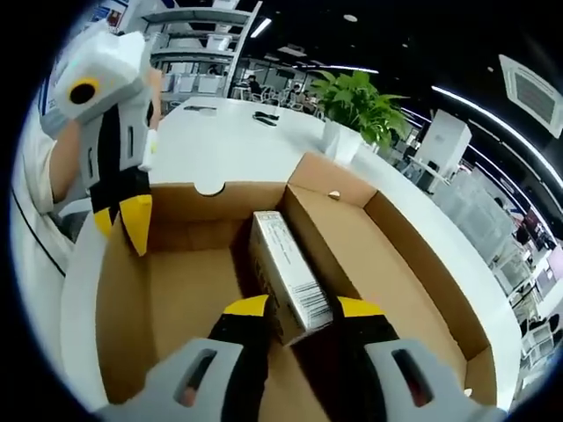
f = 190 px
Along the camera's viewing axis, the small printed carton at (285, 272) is 13.2 cm out.
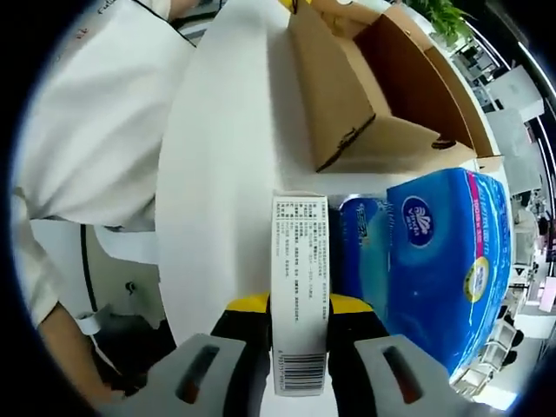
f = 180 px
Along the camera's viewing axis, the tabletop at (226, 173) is 14.8 cm out.
